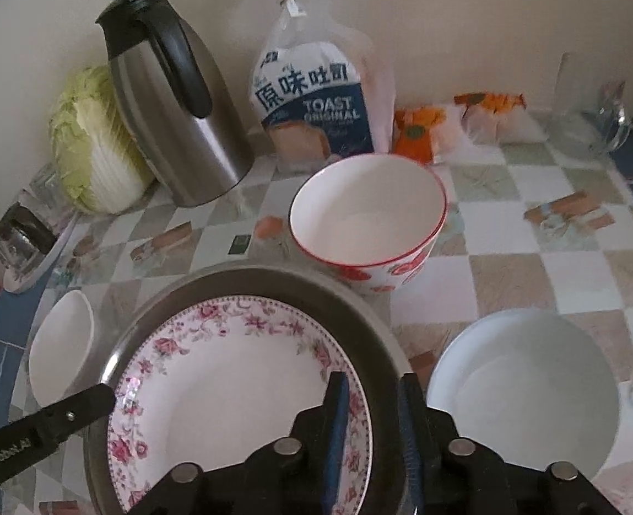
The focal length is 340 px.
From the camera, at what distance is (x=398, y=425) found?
5.70 inches

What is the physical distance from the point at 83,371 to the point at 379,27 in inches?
18.91

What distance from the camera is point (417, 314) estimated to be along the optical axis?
9.41 inches

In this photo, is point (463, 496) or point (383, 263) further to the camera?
point (383, 263)

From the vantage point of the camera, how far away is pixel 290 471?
0.067 metres

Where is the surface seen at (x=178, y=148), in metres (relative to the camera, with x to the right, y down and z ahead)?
(-0.157, -0.123, 0.344)

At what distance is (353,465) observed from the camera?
0.486 feet

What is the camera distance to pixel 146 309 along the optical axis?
232 millimetres

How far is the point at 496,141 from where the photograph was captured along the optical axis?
0.334 m

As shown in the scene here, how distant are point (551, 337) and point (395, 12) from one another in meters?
0.397

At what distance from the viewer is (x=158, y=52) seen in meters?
0.271

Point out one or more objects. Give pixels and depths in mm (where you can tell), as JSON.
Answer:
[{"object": "glass jug", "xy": [601, 125]}, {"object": "steel jug", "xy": [177, 114], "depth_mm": 319}, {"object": "red-rimmed bowl", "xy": [369, 213], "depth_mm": 285}, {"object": "white round bowl", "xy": [524, 395], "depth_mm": 162}, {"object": "pink-flowered plate", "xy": [210, 390], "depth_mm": 215}, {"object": "shallow steel pan", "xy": [265, 279], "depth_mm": 222}]

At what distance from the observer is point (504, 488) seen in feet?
0.165

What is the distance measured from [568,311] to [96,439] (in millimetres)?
368

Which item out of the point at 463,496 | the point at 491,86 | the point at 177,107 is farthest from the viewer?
the point at 491,86

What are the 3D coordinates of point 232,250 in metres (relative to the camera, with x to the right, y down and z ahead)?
(-0.083, -0.008, 0.328)

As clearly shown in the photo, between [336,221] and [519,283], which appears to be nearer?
[519,283]

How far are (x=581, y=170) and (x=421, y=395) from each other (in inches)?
14.09
